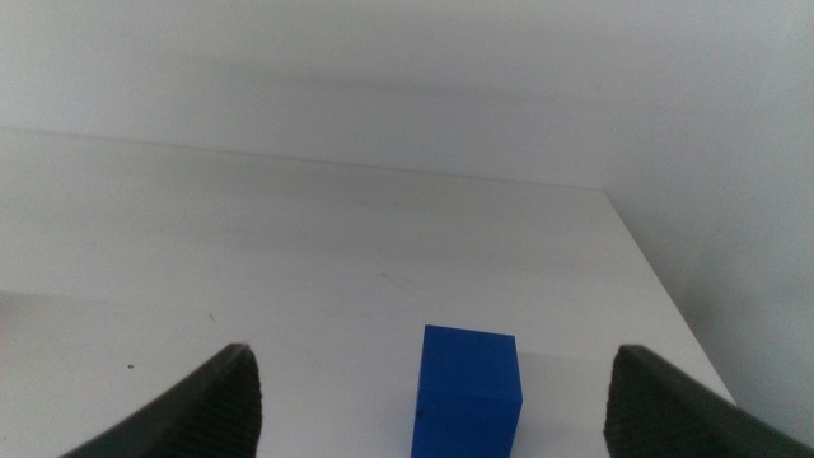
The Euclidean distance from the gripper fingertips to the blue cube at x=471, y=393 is 15.3 cm.
